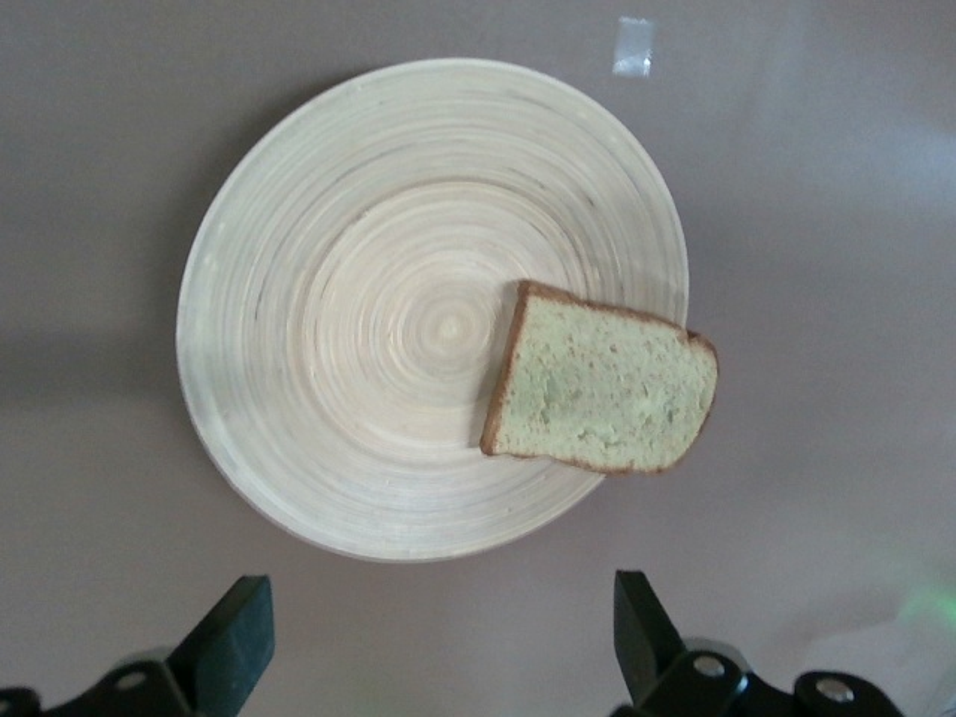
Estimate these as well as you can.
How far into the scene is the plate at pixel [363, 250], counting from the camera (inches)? 12.6 in
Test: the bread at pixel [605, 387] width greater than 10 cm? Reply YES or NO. YES
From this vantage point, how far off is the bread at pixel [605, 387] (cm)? 37.4 cm
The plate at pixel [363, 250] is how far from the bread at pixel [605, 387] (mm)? 173 mm
